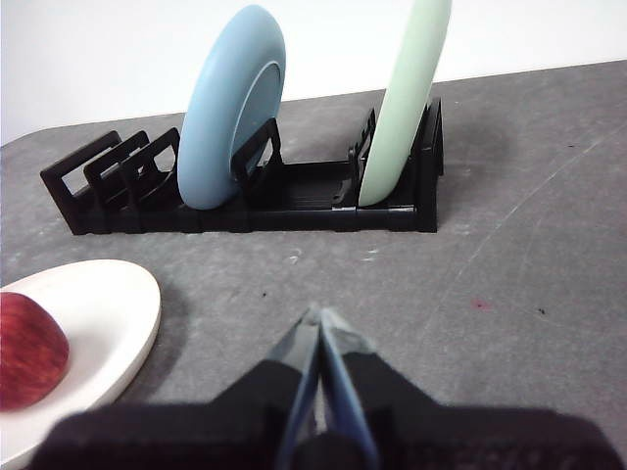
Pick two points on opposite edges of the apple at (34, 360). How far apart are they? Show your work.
Real size ≈ 6.4 cm
Endpoints: (34, 302), (34, 401)
Size in the image = 401 - 302 = 99 px
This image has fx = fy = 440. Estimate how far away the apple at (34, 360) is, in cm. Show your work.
Distance from the camera = focal length × real size / size in the image = 440 × 6.4 / 99 = 28.4 cm
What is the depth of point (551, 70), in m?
0.662
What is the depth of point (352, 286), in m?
0.337
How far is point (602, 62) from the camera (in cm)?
65.0
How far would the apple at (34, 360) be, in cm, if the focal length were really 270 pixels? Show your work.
Distance from the camera = focal length × real size / size in the image = 270 × 6.4 / 99 = 17.5 cm
